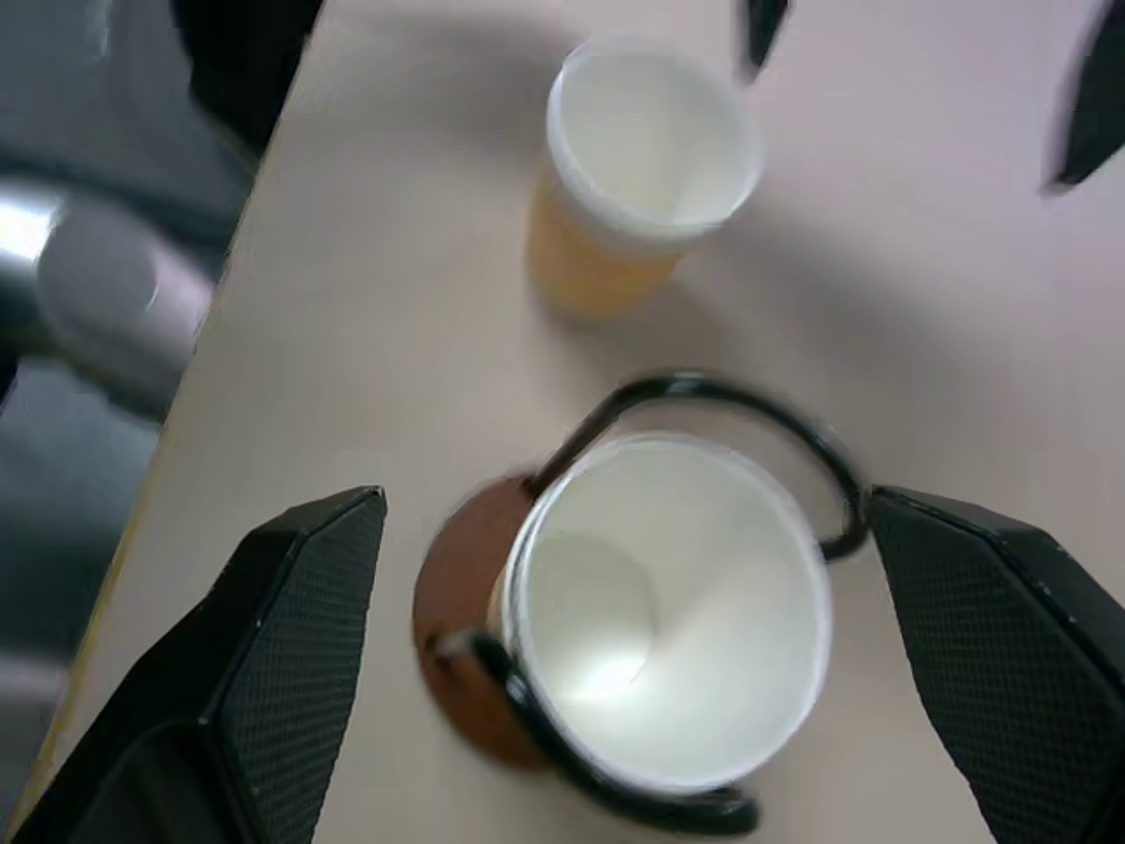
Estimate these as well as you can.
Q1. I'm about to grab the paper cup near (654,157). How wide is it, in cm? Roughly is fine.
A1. The breadth of the paper cup near (654,157) is about 7 centimeters.

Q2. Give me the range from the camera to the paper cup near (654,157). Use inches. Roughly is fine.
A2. The estimated depth of the paper cup near (654,157) from the camera is 10 inches.

